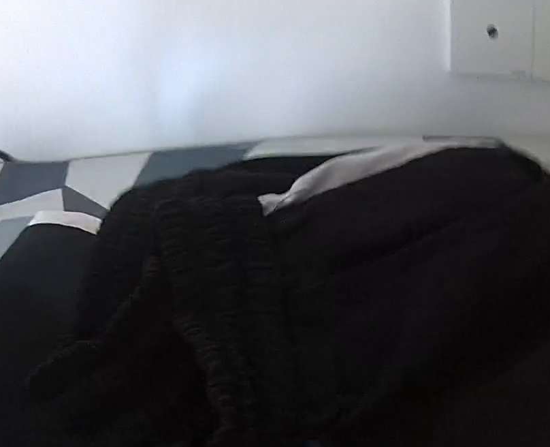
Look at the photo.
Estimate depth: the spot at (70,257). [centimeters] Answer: 28.0 cm
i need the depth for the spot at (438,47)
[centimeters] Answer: 44.6 cm
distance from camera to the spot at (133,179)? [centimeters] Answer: 46.3 cm
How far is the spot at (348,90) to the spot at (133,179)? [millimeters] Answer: 219 mm
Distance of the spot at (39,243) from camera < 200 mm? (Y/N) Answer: N
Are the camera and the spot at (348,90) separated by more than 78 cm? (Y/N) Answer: N
